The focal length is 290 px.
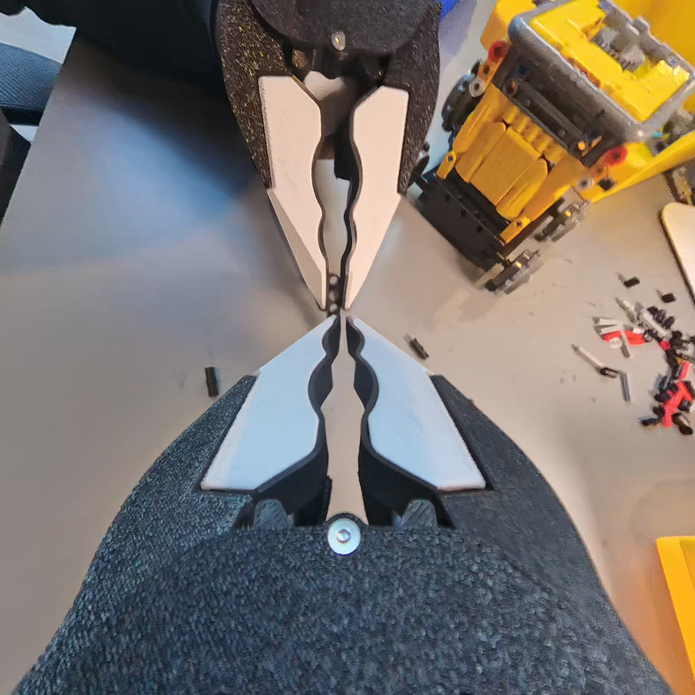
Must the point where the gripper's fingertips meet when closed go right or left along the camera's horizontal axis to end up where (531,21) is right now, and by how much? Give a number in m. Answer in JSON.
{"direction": "right", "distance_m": 0.089}

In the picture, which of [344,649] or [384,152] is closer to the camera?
[344,649]

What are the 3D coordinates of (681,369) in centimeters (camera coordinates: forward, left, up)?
(23.5, -27.0, -1.8)

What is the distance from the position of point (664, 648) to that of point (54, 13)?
55.3 centimetres

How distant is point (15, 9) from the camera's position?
19.9 cm

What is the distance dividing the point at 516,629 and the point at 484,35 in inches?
17.08

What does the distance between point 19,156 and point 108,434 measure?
0.196m

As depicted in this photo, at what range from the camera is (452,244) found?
0.767 ft

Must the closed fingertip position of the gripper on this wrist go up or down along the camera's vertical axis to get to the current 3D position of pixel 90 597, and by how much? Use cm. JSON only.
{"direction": "down", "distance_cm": 5.5}

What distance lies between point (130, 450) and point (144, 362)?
0.148 ft

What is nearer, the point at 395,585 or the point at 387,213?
the point at 395,585

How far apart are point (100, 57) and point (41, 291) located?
19.0 cm

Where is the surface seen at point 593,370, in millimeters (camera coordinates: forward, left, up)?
(222, -187, -18)

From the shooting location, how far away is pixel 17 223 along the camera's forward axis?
0.168 metres

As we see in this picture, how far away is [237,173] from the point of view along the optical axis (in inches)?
8.33

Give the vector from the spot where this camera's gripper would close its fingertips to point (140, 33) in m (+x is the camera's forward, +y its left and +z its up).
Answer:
(0.043, 0.138, 0.196)

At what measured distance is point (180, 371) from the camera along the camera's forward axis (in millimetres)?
162

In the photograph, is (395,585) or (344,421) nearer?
(395,585)

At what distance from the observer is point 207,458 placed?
6.9cm

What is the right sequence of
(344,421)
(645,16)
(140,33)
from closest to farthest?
1. (344,421)
2. (140,33)
3. (645,16)

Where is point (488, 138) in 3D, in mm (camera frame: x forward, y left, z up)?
(175, -84, 126)

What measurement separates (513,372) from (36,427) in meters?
0.277

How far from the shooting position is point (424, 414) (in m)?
0.081

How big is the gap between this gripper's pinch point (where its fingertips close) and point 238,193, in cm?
13.4

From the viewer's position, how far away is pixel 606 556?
17.8 centimetres

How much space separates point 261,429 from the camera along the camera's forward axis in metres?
0.076

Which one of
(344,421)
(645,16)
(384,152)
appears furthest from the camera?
(645,16)
